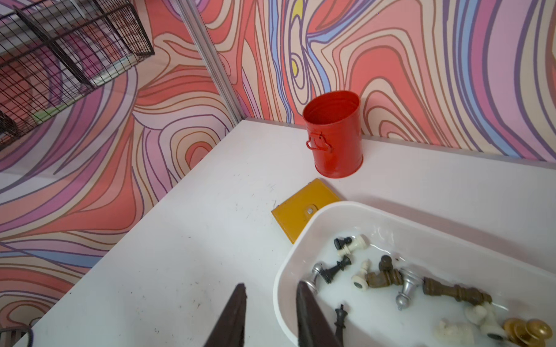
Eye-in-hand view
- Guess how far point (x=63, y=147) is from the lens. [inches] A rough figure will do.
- 17 in
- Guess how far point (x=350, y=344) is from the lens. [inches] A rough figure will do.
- 9 in
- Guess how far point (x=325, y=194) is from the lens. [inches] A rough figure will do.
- 14 in
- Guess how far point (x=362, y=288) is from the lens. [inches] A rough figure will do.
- 10 in
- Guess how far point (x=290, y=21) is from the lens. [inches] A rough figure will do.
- 17 in
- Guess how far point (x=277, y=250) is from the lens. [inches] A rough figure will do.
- 13 in
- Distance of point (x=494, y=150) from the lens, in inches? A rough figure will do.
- 14 in
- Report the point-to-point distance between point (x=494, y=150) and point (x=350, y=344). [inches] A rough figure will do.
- 14 in
